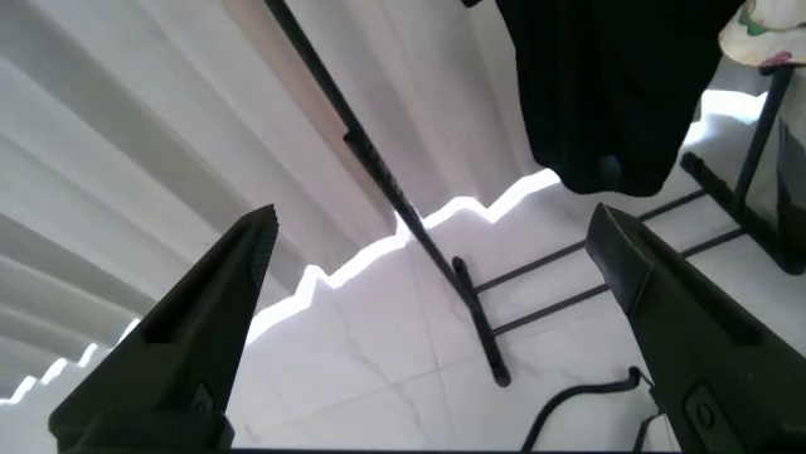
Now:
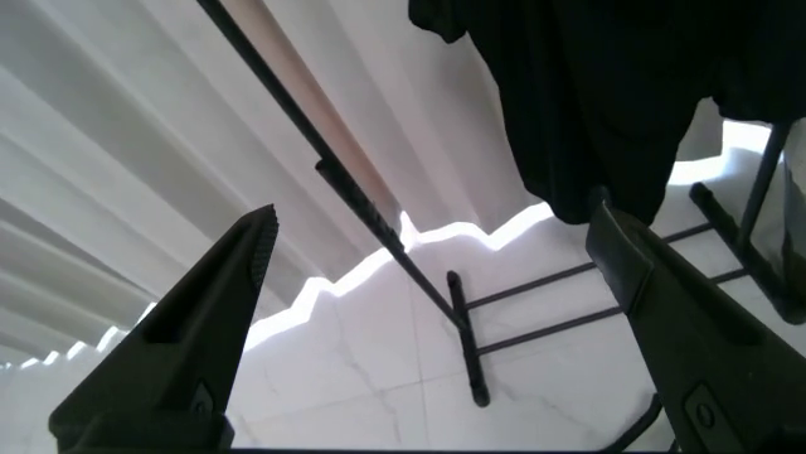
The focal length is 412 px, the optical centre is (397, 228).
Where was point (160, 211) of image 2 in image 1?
[153, 210]
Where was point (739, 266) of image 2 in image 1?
[737, 226]
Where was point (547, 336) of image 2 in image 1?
[559, 310]
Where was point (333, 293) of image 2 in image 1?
[329, 285]
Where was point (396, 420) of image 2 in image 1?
[415, 410]
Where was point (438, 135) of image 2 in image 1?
[440, 117]
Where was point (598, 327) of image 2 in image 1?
[609, 296]
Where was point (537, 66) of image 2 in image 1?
[561, 24]
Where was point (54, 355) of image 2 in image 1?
[30, 381]
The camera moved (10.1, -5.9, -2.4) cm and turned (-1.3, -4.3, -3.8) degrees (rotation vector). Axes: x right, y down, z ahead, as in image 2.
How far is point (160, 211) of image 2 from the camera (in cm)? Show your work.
Match in image 1: (153, 210)
Lens distortion: small
With the camera's turn undone = (153, 210) rotated by (1.3, 4.3, 3.8) degrees = (195, 187)
Disparity in x = 195 − 160 = 35 px
Pixels from centre = 195 − 397 = -202 px
Depth = (focal length × move right − pixels from centre × move ahead) ÷ disparity = (412 × 10.1 − (-202) × (-2.4)) ÷ 35 = (4161.2 − 484.8) ÷ 35 = 3676.4 ÷ 35 = 105.0 cm
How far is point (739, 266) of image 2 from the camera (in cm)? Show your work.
Match in image 1: (737, 226)
Lens distortion: small
With the camera's turn undone = (737, 226) rotated by (1.3, 4.3, 3.8) degrees = (792, 241)
Disparity in x = 792 − 739 = 53 px
Pixels from centre = 792 − 397 = 395 px
Depth = (focal length × move right − pixels from centre × move ahead) ÷ disparity = (412 × 10.1 − 395 × (-2.4)) ÷ 53 = (4161.2 − (-948)) ÷ 53 = 5109.2 ÷ 53 = 96.4 cm
